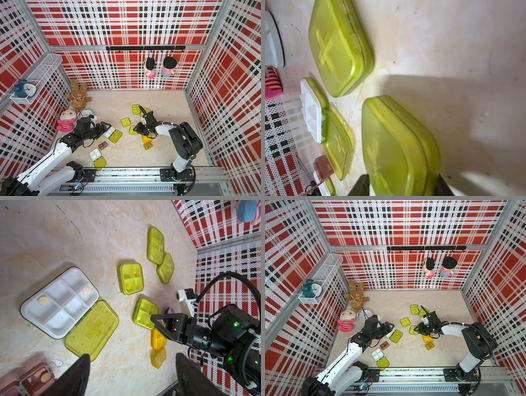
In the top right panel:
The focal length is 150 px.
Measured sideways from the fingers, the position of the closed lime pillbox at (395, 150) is 0.002 m to the left.
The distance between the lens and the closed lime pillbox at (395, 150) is 0.082 m.
